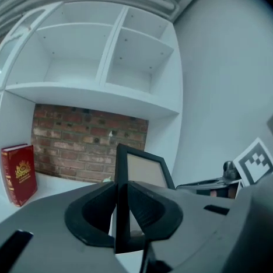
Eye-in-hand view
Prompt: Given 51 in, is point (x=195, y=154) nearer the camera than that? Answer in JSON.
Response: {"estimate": true}

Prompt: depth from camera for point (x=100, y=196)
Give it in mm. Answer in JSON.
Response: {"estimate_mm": 64}

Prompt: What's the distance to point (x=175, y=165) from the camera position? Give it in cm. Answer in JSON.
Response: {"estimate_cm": 68.0}

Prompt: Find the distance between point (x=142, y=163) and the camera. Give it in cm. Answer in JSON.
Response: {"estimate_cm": 14.5}

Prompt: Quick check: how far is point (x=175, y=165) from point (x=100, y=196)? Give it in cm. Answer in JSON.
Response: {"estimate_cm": 73.1}

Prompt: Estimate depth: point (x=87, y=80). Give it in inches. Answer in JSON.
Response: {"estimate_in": 15.6}

